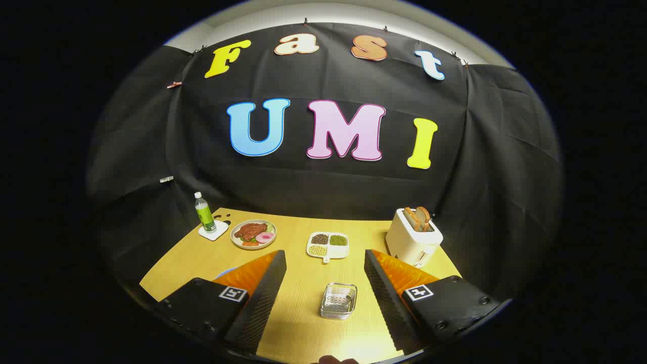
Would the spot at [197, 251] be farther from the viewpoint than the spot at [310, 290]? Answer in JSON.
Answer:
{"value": true}
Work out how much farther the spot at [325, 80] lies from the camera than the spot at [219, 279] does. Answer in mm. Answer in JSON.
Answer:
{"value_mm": 581}
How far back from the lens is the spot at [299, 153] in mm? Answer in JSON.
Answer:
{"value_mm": 802}
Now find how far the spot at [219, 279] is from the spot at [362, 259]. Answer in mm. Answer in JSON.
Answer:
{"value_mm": 554}
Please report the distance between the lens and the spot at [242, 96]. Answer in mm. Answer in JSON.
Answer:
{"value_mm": 679}
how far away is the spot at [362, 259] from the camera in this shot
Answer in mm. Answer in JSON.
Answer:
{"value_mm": 545}
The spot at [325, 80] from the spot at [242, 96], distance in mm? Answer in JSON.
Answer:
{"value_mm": 456}
